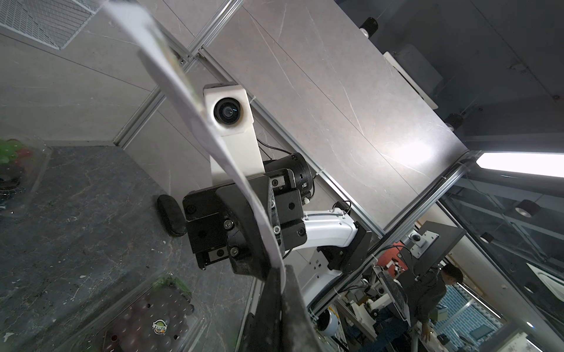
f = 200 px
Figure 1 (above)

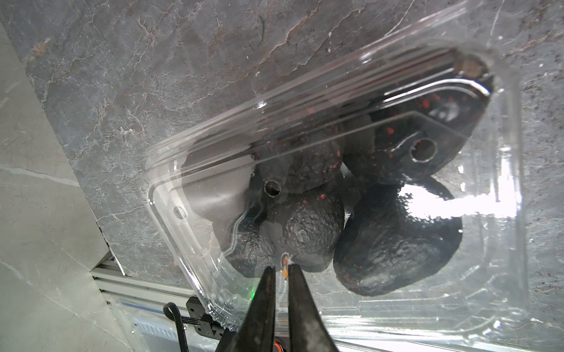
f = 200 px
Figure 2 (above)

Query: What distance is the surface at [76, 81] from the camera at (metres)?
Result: 0.224
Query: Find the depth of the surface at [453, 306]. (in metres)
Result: 0.187
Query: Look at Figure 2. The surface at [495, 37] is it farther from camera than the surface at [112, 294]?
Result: no
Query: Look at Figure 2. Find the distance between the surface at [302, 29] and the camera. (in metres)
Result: 0.146
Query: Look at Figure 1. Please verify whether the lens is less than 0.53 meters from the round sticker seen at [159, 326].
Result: yes
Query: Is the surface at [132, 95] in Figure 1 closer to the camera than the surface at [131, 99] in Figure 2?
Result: no
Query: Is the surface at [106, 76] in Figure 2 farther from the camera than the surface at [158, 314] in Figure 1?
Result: no
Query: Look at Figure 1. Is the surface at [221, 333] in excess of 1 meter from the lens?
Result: no
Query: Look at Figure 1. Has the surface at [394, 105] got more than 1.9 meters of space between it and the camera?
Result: no
